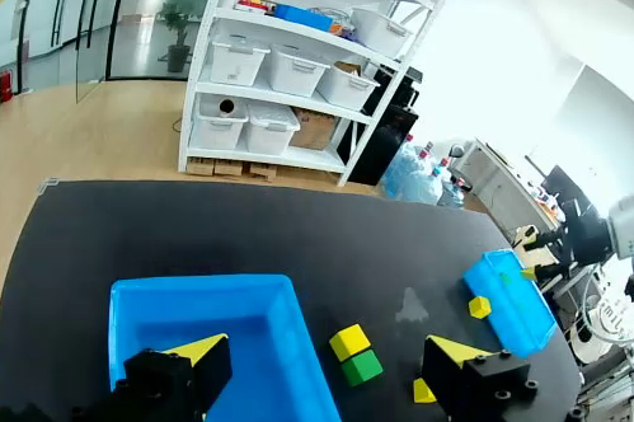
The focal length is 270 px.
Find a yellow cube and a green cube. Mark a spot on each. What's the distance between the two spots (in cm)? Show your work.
Yellow cube: pixel (348, 341), depth ≈ 28.0 cm
Green cube: pixel (362, 366), depth ≈ 26.6 cm
Gap across the image ≈ 3.0 cm
Depth gap = 28.0 - 26.6 = 1.4 cm
Distance = √(gap across the image² + depth gap²) = √(3.0² + 1.4²) = 3.3 cm
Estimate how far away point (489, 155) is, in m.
2.330
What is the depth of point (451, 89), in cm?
204.0
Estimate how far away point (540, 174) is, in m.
2.500
